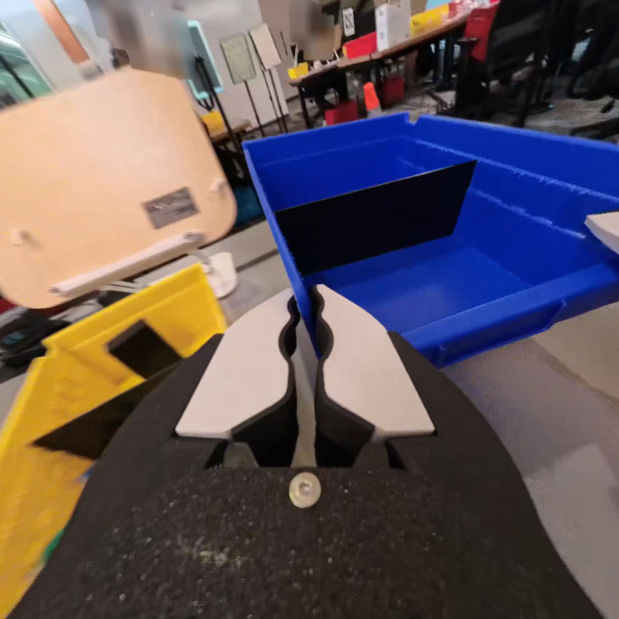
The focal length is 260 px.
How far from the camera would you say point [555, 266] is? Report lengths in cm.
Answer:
19.9cm
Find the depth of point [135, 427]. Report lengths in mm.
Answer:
64mm
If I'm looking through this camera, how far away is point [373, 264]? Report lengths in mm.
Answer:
267mm
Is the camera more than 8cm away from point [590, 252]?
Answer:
Yes
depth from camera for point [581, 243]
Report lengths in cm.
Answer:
17.9cm
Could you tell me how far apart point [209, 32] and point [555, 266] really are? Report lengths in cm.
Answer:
712.5cm
